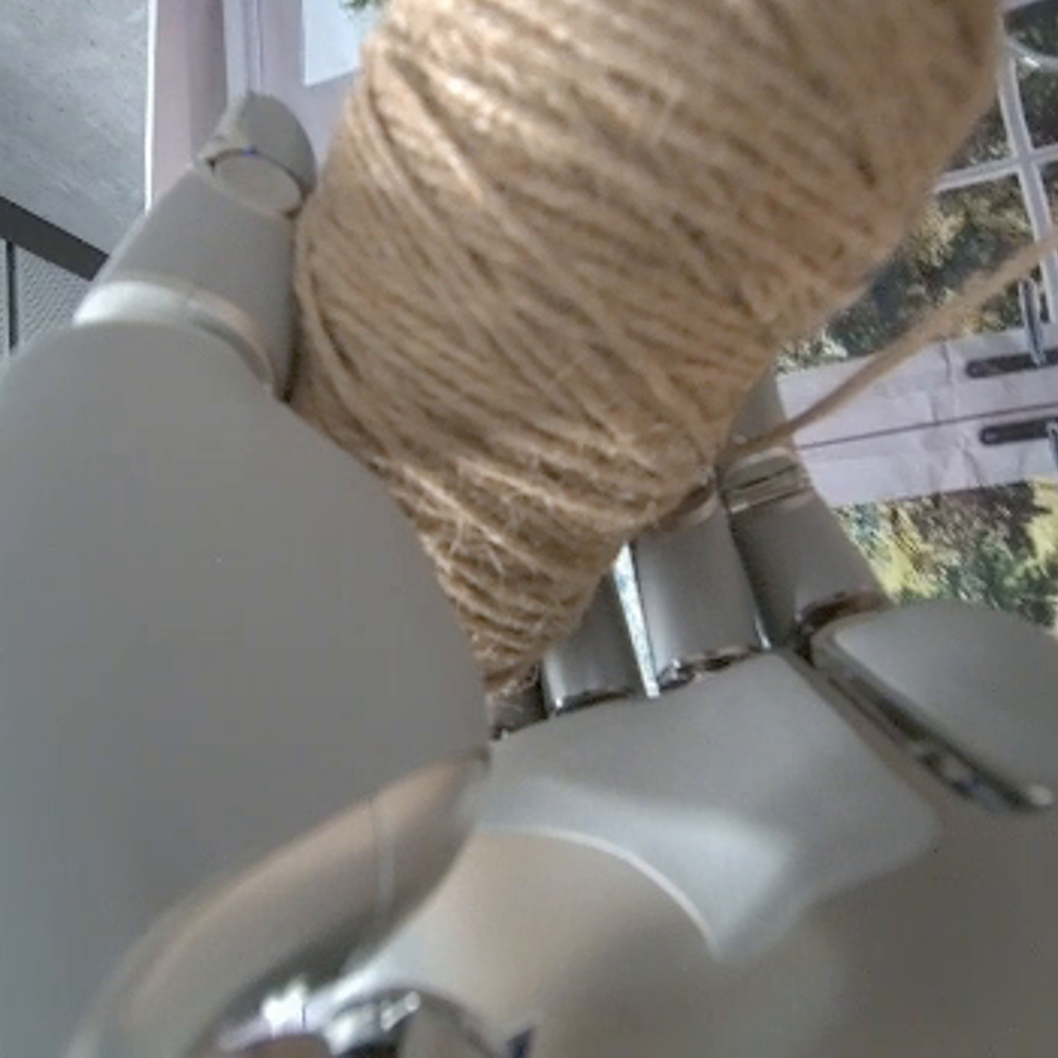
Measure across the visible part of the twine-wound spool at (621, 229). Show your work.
Physical span ≈ 5.4 cm
Edges: (378, 30), (771, 352)
Span in pixels = √((771 − 378)² + (352 − 30)²) = 508 px
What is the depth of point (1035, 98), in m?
0.503
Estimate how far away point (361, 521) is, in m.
0.061
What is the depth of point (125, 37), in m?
1.021
